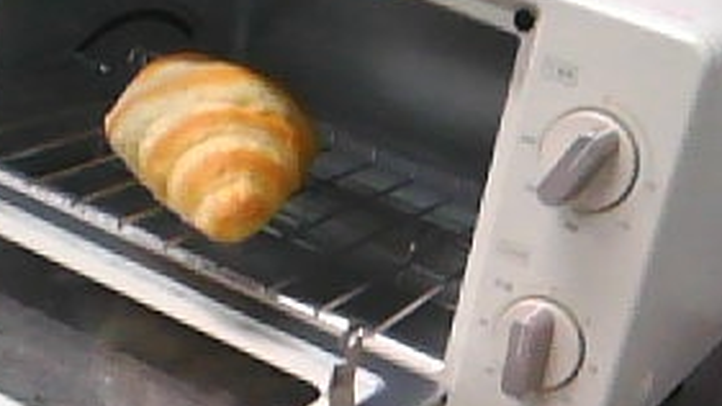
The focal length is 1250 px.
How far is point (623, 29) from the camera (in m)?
0.424
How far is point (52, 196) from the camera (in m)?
0.557
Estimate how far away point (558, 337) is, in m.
0.467
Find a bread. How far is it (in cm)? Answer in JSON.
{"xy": [217, 140], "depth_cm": 50.3}
